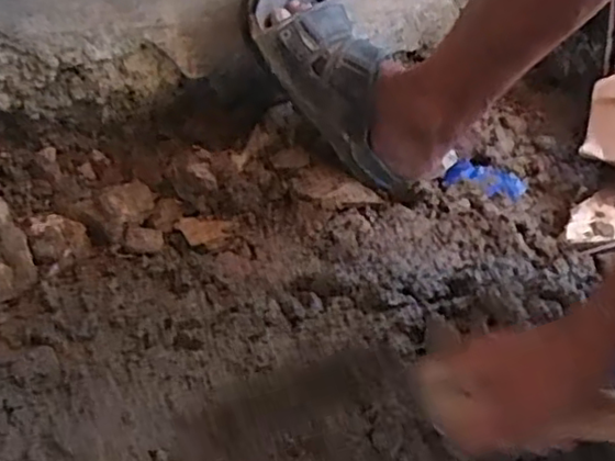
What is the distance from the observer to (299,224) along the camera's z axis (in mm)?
703

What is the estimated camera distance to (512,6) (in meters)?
0.576

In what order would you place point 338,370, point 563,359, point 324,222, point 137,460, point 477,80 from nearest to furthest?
1. point 563,359
2. point 137,460
3. point 338,370
4. point 477,80
5. point 324,222

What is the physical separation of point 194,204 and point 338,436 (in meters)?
0.312

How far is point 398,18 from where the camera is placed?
2.641ft

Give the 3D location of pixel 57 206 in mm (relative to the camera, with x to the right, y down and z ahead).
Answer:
(-251, -24, 721)

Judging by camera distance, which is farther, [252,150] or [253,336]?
[252,150]

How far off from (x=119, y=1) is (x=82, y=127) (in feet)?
0.499

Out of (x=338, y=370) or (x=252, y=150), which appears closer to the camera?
(x=338, y=370)

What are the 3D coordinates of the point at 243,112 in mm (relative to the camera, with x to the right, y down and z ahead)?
(-72, -132, 808)

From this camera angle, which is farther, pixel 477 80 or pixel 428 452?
pixel 477 80

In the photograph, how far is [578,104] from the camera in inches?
34.92

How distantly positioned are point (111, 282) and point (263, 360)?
0.587 feet

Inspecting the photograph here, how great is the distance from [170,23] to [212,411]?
1.276 feet

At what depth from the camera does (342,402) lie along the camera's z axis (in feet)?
1.785

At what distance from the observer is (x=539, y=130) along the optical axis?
0.840 metres

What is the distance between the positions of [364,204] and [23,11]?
0.367 metres

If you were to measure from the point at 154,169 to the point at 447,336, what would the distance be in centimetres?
34.5

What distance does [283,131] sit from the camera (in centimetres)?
76.6

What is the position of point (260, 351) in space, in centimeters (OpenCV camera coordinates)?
(-3.6, 9.5, 56.4)

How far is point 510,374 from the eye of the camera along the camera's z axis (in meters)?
0.419

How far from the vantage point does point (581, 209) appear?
73.7 cm

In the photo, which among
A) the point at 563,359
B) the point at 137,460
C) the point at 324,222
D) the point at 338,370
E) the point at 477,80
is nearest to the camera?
the point at 563,359
